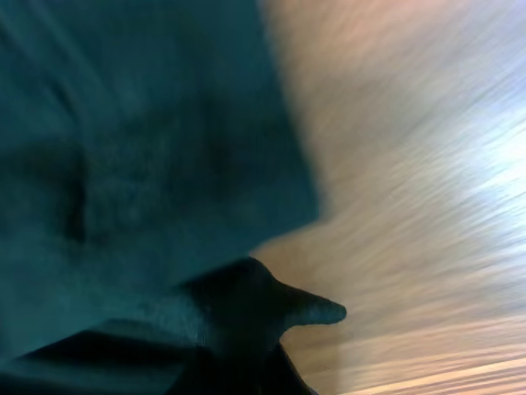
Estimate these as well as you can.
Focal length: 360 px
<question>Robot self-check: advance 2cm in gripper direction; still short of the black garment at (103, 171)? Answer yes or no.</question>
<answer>Yes</answer>
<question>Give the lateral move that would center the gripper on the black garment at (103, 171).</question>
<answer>Left by 1.9in</answer>
